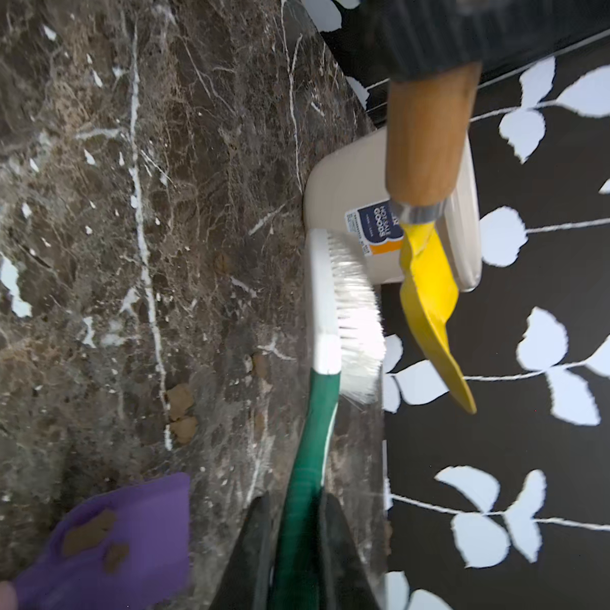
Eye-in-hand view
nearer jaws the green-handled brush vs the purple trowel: The green-handled brush.
